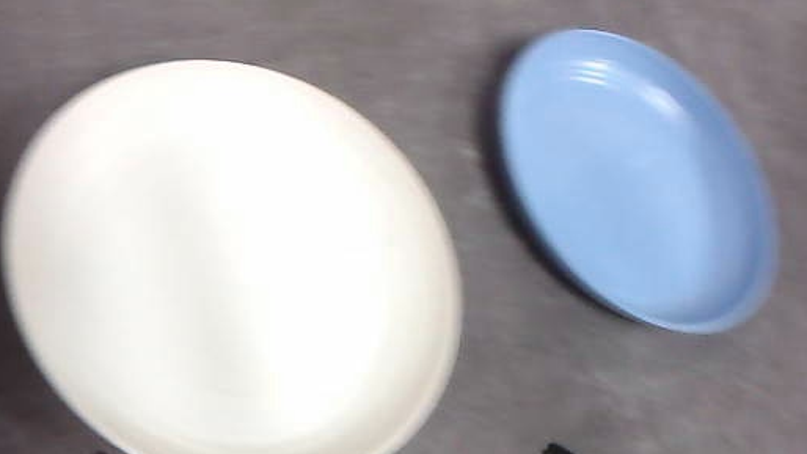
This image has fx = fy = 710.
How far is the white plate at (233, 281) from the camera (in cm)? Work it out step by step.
Real size ≈ 20.8 cm
Edges: (5, 277), (459, 277)
Apparent size = 459 − 5 = 454 px
Distance = focal length × real size / apparent size = 710 × 20.8 / 454 = 32.5 cm
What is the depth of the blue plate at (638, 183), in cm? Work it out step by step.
Real size ≈ 20.8 cm
Edges: (537, 41), (737, 322)
Apparent size = √((737 − 537)² + (322 − 41)²) = 345 px
Distance = focal length × real size / apparent size = 710 × 20.8 / 345 = 42.8 cm
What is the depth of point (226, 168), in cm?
35.2
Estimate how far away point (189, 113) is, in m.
0.344
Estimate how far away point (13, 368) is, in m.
0.288
